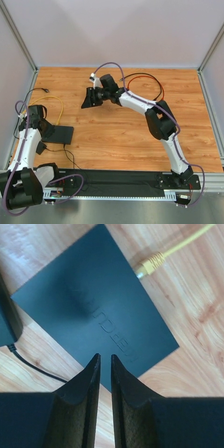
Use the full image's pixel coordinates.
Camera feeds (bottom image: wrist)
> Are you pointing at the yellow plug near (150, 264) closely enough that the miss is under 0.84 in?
no
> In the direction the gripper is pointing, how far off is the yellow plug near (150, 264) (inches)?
3.4
